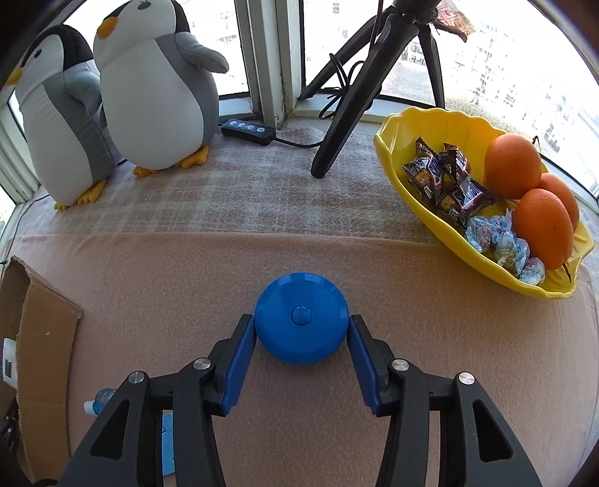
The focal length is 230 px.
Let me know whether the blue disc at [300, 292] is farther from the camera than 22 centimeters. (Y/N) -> N.
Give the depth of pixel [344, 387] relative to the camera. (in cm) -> 11.6 centimeters.
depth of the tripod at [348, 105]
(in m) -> 0.144 meters.
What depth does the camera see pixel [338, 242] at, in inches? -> 6.3 inches.
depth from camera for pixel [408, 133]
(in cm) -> 16.9 centimeters.
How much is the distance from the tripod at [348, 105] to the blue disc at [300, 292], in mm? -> 141 millimeters.
